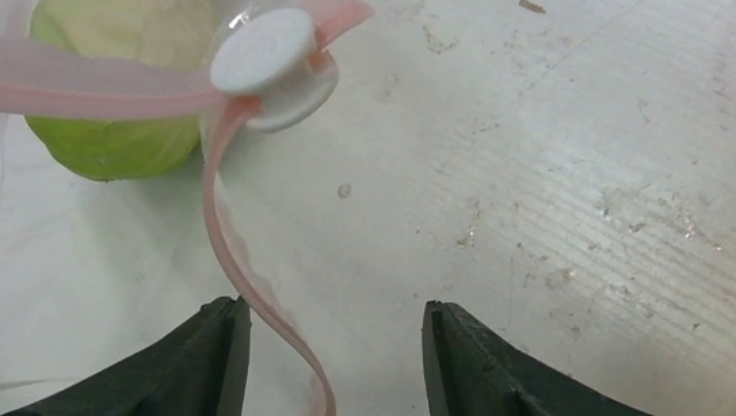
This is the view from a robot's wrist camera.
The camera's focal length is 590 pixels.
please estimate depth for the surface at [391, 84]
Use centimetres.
It's about 26.9 centimetres away.
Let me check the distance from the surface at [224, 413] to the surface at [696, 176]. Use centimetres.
Estimated: 17.9 centimetres.
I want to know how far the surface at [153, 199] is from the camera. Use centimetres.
Maybe 31.8 centimetres.
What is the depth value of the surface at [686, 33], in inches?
I'd say 8.7 inches.
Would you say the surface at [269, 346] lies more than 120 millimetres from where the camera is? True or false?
true
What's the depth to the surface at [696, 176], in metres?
Somewhere near 0.209 metres.
